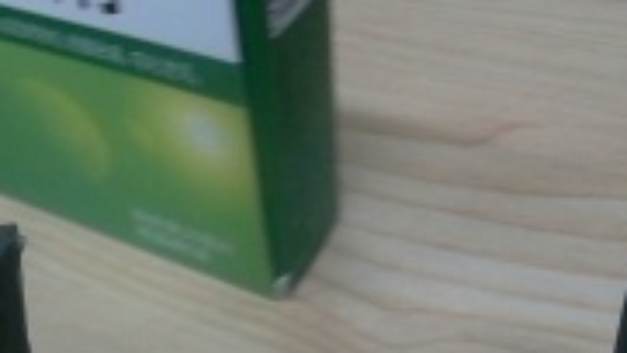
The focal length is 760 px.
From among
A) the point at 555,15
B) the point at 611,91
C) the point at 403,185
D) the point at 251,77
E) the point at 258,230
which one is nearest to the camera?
the point at 251,77

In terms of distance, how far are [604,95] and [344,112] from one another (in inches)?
2.60

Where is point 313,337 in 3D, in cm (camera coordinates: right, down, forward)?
(0.0, 3.2, 14.8)

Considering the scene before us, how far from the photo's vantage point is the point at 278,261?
0.15 metres

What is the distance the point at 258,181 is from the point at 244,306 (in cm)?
3.4

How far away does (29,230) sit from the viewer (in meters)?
0.17

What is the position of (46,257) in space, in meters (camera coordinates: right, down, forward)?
(-0.062, 0.019, 0.168)

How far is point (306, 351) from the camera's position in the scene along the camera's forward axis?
0.478ft

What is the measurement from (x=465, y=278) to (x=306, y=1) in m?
0.07

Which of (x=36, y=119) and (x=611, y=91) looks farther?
(x=611, y=91)

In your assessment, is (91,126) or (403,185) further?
(403,185)

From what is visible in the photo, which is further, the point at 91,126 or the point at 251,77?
the point at 91,126

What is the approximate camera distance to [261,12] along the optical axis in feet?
0.37

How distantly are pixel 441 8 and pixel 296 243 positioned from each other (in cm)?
11.6

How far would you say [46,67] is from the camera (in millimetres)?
142

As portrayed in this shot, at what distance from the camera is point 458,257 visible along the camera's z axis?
162mm

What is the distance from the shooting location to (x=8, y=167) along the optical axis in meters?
0.17

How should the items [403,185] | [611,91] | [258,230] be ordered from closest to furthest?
[258,230], [403,185], [611,91]

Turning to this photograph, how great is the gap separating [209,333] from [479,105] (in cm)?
9.6

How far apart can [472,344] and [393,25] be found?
0.12 meters

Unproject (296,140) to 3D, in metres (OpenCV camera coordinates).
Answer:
(-0.003, -0.006, 0.136)

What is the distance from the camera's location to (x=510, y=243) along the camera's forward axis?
0.16 meters

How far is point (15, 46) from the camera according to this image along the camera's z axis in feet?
0.47
